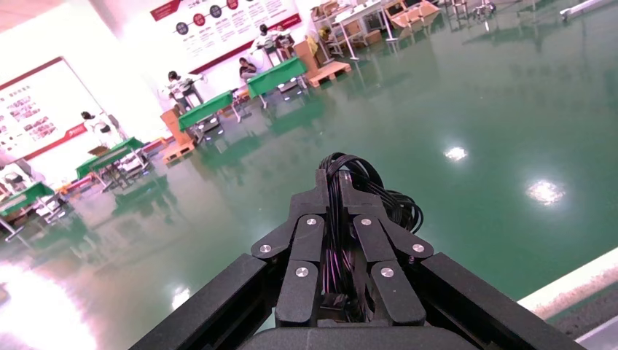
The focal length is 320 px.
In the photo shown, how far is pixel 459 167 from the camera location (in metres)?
2.190

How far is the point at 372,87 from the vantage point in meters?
4.592

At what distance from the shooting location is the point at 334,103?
4.681 m

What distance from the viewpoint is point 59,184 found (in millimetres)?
6753

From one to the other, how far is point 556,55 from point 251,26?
20.763ft

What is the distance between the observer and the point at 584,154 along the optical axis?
1.822 m

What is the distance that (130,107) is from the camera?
7.000m

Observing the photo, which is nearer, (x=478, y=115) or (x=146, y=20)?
(x=478, y=115)

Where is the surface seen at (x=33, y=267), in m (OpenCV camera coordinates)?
(-3.382, 1.091, 3.826)

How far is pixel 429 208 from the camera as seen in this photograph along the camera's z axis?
195.7 cm

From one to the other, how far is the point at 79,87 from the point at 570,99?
314.16 inches

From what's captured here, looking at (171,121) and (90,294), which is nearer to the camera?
(90,294)

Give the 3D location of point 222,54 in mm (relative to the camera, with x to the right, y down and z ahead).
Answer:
(-2096, -2922, 7473)

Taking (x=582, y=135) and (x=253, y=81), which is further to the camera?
(x=253, y=81)

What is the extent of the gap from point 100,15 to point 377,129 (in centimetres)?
651.4

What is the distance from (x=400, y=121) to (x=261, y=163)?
162.9 cm

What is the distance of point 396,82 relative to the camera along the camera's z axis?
14.504 feet

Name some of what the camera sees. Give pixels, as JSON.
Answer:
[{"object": "cables", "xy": [337, 219]}]
